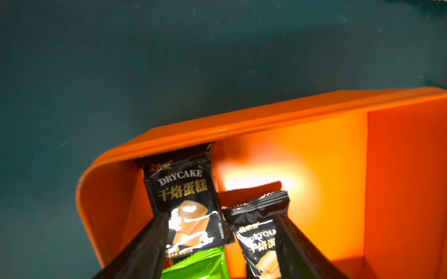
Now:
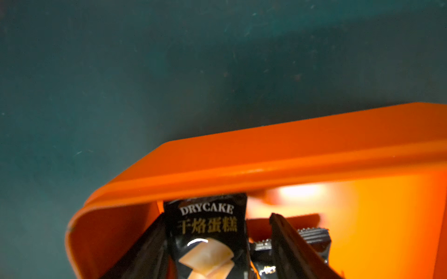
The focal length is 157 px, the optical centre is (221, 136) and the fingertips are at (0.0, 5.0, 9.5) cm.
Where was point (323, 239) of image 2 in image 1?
[283, 200]
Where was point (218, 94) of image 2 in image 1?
[191, 87]
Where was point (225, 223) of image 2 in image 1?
[197, 185]
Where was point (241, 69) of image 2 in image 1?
[208, 66]
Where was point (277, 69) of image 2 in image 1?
[236, 66]
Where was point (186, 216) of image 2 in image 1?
[164, 185]
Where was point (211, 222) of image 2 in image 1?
[186, 187]
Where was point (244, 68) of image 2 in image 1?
[211, 65]
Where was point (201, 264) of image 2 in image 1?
[183, 224]
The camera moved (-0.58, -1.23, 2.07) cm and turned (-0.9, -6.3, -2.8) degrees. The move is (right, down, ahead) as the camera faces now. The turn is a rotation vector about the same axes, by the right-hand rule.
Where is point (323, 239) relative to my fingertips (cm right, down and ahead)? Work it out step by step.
In image 1: (283, 200)
Lens distortion: small
Corrected for the turn = (283, 200) rotated by (0.9, 6.3, 2.8) degrees = (300, 204)
Shift in y = 204 - 239 = -35 px
Pixels from centre = 204 - 136 = 68 px
Depth = (focal length * move down - pixels from centre * move ahead) / shift = (157 * (-1.23) - 68 * 2.07) / (-35) = (-193.11 - 140.76) / (-35) = -333.87 / (-35) = 9.5 cm
Right of the camera ~ 6.2 cm
Down from the camera ~ 5.9 cm
Offset = (right, down, depth) - fingertips = (6.2, 5.9, 9.5) - (0.0, 5.0, 9.5) = (6.2, 0.9, 0.0) cm
Between the fingers? no
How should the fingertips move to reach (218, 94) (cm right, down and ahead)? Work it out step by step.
In image 1: (191, 87)
Lens distortion: small, but non-square pixels can throw off triangulation
Estimated depth ~ 9.4 cm
Right of the camera = (x - centre x) * depth / focal length = (218 - 221) * 9.4 / 157 = -0.2 cm
Down from the camera = (y - centre y) * depth / focal length = (94 - 136) * 9.4 / 157 = -2.5 cm
Offset = (right, down, depth) - fingertips = (-0.2, -2.5, 9.4) - (0.0, 5.0, 9.5) = (-0.2, -7.5, -0.1) cm
Between the fingers? no
